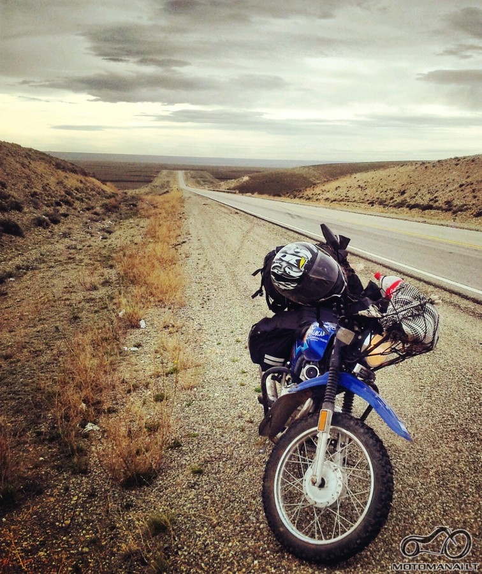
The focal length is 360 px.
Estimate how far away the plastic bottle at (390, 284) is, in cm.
223.6
